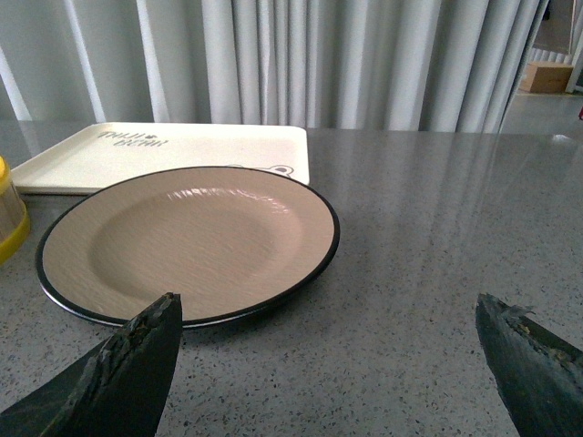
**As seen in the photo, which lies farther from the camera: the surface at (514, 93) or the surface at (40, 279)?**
the surface at (514, 93)

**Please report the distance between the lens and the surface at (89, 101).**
72.3 centimetres

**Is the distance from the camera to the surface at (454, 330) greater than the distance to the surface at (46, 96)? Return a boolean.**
false

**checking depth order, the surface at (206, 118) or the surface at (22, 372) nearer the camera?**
the surface at (22, 372)

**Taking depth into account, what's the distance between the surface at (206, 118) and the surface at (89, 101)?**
23.5 centimetres

